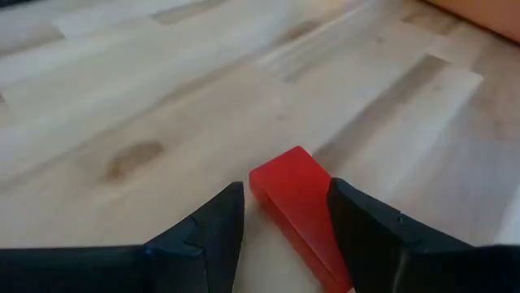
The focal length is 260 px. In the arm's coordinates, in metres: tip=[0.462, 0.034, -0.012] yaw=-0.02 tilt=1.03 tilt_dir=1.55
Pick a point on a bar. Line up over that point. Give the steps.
Bar: pixel (301, 207)
Going straight down, the gripper lands at: (290, 192)
Error right in the picture ≈ 0.004 m
Error up in the picture ≈ -0.008 m
Picture right, in the arm's axes = (cos(yaw), sin(yaw)) = (cos(-0.02), sin(-0.02)) = (1.000, -0.020)
Picture up, in the arm's axes = (-sin(yaw), cos(yaw)) = (0.020, 1.000)
Move = error right * picture right + error up * picture up = 0.004 * (1.000, -0.020) + (-0.008) * (0.020, 1.000) = (0.004, -0.008) m
Target = tip + move = (0.462, 0.034) + (0.004, -0.008) = (0.466, 0.026) m
Distance to move = sqrt(0.004^2 + (-0.008)^2) = 0.009 m
Lined up before moving (within 0.02 m)? 0.009 < 0.02, so yes
